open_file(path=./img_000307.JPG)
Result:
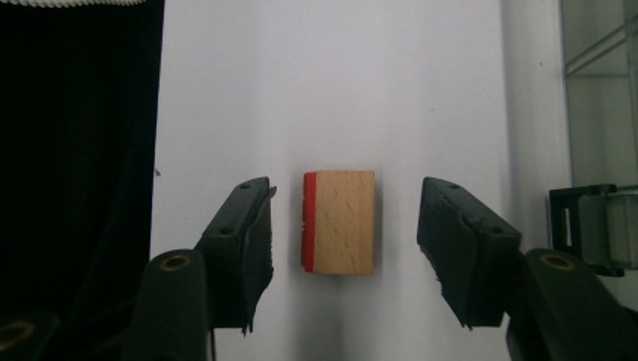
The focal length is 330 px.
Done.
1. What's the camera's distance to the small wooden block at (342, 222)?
4.5 inches.
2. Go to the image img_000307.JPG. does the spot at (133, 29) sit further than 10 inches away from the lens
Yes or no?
No.
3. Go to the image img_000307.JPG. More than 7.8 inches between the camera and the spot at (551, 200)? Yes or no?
No.
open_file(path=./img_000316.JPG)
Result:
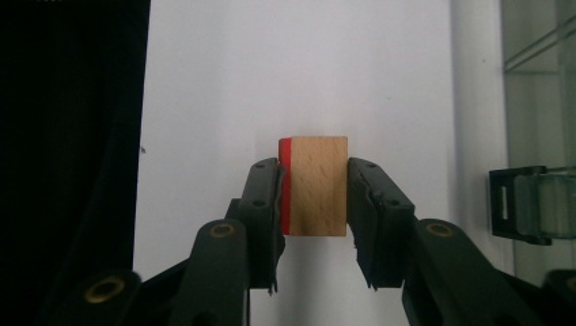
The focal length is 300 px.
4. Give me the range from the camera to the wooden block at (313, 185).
3.6 inches.
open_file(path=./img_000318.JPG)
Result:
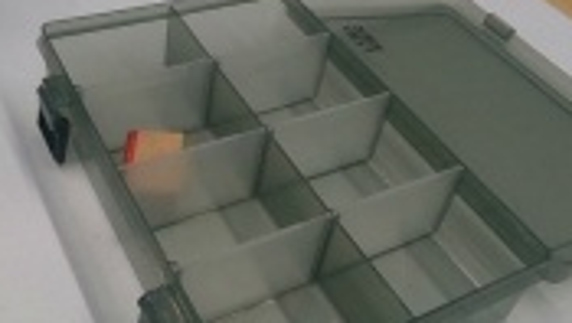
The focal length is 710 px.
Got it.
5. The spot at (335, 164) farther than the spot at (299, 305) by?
2.0 inches.
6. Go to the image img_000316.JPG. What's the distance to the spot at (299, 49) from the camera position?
5.4 inches.
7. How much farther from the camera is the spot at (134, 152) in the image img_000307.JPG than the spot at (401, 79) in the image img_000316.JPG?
1.7 inches.
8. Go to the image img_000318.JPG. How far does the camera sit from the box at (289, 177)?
11.0 inches.
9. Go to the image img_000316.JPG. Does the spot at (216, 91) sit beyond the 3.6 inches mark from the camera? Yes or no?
Yes.
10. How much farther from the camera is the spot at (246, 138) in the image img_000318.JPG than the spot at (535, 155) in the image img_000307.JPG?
6.3 inches.
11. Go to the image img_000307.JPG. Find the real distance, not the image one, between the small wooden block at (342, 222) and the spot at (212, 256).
2.2 inches.
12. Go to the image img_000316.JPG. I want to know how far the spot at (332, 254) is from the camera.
5.1 inches.
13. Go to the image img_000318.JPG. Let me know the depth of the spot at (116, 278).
10.8 inches.
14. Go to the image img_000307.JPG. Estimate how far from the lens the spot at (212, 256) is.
2.6 inches.
